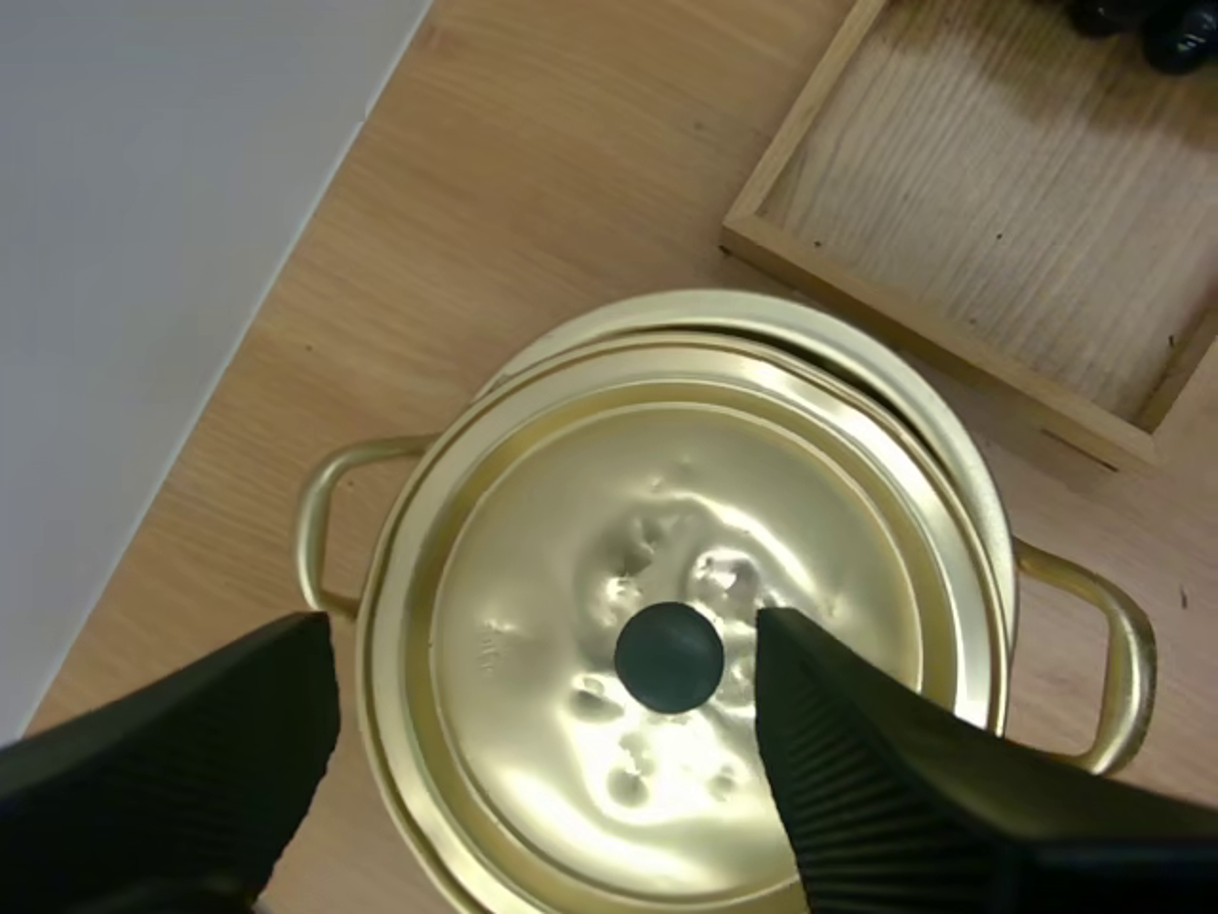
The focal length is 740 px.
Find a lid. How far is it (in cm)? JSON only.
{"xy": [657, 486], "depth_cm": 19.3}
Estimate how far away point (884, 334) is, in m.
0.256
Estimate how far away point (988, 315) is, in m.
0.252
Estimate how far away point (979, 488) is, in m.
0.189
